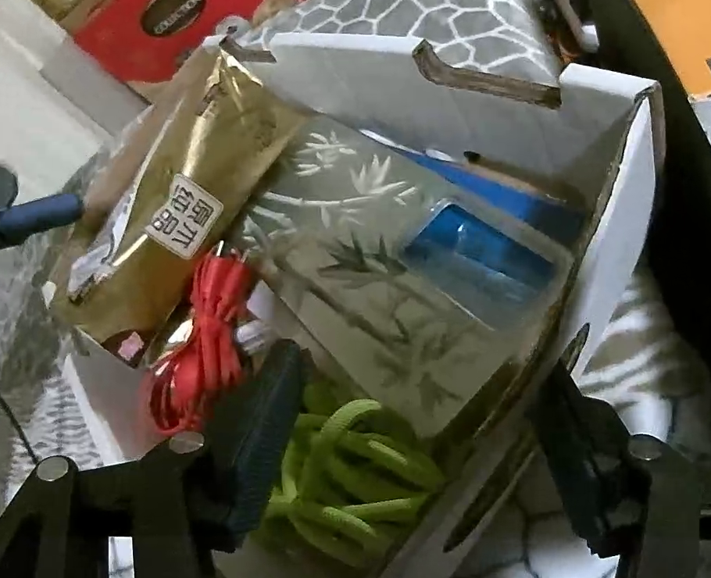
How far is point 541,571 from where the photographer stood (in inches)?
4.86

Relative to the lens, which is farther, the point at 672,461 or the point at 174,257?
the point at 174,257

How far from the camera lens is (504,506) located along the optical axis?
137 millimetres

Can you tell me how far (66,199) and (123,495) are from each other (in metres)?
0.222

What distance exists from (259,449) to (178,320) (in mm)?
122

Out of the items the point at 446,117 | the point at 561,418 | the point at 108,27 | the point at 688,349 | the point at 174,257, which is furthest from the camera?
the point at 108,27

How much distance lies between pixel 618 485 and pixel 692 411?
7.5 cm

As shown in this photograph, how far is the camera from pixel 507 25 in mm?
214

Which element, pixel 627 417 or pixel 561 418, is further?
pixel 627 417

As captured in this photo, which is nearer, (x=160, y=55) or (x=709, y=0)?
(x=709, y=0)

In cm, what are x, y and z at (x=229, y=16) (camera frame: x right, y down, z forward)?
(-19.9, -39.4, 61.4)

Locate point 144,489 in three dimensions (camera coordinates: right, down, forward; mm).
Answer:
(-37, 36, 73)

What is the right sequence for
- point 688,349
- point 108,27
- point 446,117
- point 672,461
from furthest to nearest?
point 108,27 → point 446,117 → point 688,349 → point 672,461

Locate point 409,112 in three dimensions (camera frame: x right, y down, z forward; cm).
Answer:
(1.8, -6.2, 16.1)

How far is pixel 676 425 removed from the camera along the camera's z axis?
0.386ft

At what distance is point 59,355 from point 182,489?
33.1cm

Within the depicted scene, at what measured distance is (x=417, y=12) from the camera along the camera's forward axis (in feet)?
0.825

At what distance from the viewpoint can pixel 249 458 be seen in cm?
8.6

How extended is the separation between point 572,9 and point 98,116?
0.766 meters

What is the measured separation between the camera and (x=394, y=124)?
0.169 meters

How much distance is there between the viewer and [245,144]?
18.7cm

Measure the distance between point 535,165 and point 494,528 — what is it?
11.9 cm

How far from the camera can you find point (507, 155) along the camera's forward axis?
0.493 feet
